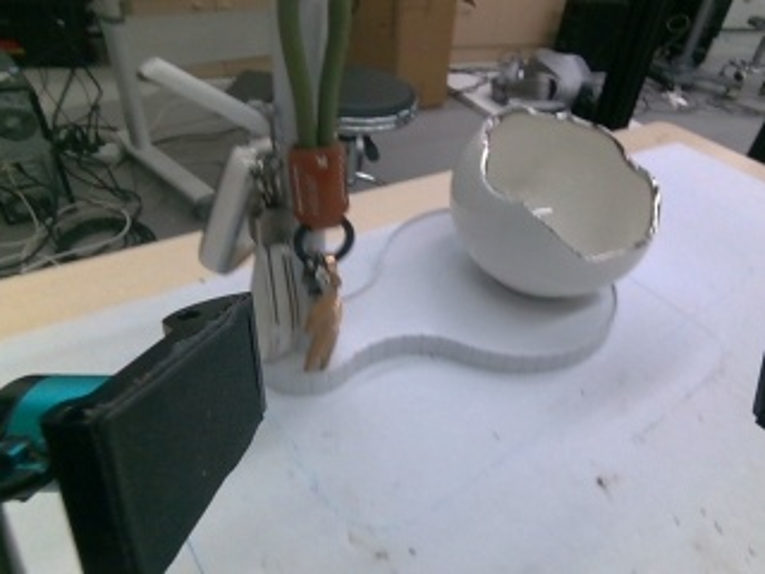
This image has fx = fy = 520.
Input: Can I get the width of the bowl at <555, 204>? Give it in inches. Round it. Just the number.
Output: 5
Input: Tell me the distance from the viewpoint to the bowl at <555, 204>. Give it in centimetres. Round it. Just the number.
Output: 39
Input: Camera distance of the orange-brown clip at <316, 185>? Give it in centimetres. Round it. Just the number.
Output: 21
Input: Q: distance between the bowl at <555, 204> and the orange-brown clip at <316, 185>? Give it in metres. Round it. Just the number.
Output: 0.22
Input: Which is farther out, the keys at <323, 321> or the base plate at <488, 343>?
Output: base plate
